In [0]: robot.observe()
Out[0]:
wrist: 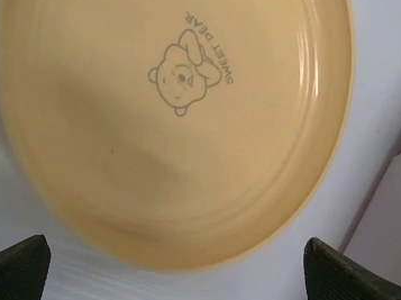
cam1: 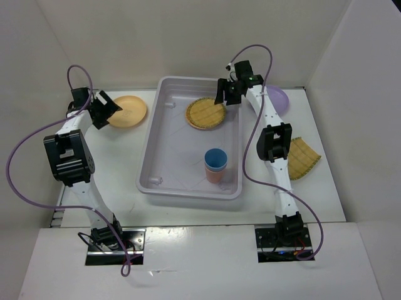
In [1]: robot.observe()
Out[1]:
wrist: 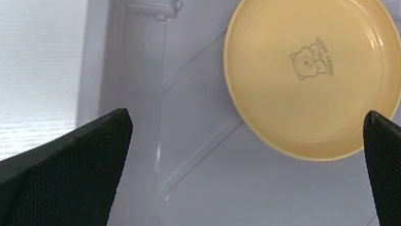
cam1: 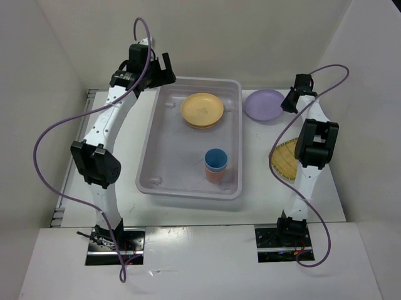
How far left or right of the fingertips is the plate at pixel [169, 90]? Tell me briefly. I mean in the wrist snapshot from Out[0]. For the plate at pixel [169, 90]: 6 mm left.
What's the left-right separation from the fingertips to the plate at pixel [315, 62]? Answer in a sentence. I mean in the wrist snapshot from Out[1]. It's 62 mm right.
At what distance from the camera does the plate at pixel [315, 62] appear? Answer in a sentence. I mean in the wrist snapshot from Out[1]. I'd estimate 437 mm.
